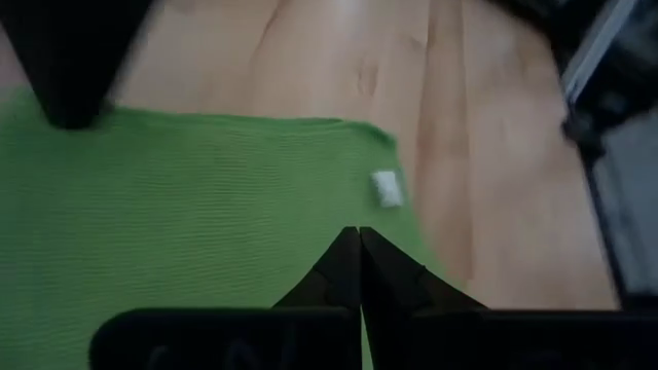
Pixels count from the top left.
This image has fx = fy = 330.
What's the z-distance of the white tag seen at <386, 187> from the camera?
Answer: 8.6 inches
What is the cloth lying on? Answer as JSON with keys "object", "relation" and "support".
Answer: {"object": "cloth", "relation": "on", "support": "wooden surface"}
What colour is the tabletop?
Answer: Light wood brown
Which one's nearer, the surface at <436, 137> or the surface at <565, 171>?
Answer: The surface at <436, 137>
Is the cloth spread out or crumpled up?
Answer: The cloth is spread out flat.
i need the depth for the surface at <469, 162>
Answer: 10.4 inches
